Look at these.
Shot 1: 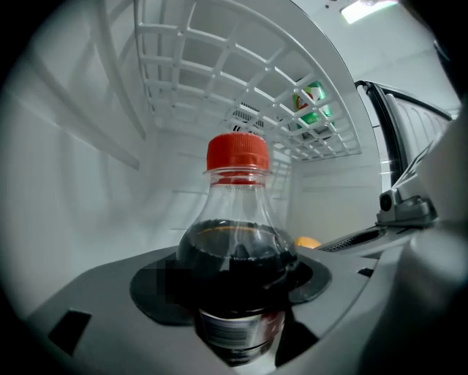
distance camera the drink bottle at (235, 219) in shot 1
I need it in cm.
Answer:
8.4
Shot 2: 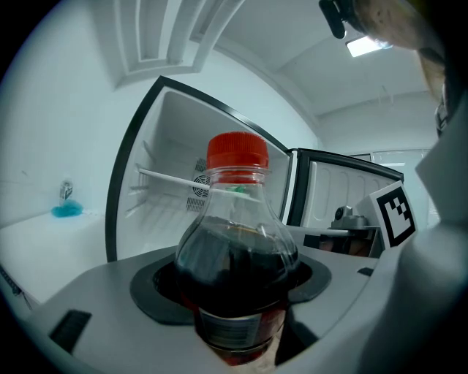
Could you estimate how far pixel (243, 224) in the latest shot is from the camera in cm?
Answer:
9.0
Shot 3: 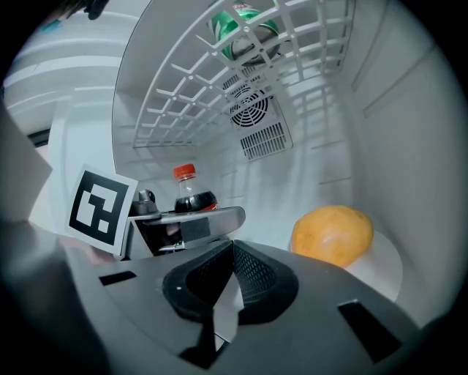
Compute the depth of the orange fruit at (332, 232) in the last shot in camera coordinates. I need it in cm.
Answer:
7.5
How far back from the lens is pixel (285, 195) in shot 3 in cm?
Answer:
19.8
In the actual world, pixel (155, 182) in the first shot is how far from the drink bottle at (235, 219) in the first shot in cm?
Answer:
13.3
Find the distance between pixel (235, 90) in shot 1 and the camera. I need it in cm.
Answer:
19.9
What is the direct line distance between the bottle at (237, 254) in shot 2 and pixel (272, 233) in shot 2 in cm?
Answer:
3.3
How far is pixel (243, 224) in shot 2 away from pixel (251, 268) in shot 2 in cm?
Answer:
3.6
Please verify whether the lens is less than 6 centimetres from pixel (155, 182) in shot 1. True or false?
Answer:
false
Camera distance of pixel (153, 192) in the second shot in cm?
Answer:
30.8
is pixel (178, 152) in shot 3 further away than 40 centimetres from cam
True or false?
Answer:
false
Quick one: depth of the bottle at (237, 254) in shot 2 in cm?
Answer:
7.6
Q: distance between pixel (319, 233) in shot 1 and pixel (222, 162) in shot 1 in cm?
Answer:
28.0
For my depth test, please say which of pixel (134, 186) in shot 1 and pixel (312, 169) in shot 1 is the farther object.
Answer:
pixel (312, 169) in shot 1
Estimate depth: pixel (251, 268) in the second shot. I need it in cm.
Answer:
7.3
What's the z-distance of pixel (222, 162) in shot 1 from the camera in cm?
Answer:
8.9
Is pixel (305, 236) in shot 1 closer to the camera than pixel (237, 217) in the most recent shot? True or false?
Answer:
false
